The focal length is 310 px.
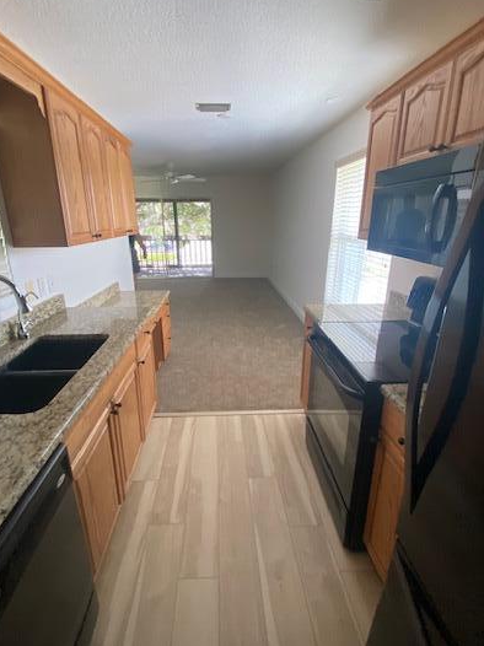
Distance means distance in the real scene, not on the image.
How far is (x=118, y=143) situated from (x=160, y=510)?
3037 millimetres

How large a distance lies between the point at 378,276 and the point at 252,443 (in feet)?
5.52

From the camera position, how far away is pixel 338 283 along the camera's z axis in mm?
3494

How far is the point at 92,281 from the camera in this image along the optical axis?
113 inches

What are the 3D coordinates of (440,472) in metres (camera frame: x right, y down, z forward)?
(0.42, 0.31, 0.68)

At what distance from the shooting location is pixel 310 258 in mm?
4498

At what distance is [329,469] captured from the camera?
1.74m

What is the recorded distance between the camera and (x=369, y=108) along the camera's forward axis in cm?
190

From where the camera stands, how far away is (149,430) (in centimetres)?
236

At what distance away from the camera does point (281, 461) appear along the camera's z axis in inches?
83.9

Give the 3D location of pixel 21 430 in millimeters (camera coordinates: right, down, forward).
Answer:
(-705, 340, 969)

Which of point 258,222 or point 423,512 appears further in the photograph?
point 258,222

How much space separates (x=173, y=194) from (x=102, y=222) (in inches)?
221

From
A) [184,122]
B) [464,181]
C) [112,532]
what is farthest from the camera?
[184,122]

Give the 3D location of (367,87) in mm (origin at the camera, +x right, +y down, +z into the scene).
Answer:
(900, -1699, 2237)

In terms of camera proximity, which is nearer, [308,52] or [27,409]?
[27,409]

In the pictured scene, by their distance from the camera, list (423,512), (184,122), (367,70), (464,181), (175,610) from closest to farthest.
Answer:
(423,512), (464,181), (175,610), (367,70), (184,122)

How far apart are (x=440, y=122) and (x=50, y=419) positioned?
6.38ft

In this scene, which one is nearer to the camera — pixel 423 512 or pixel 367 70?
pixel 423 512

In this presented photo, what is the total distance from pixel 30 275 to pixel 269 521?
2100 millimetres

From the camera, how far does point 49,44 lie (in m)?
1.49

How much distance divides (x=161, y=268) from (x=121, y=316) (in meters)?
6.66

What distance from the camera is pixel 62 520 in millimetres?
975
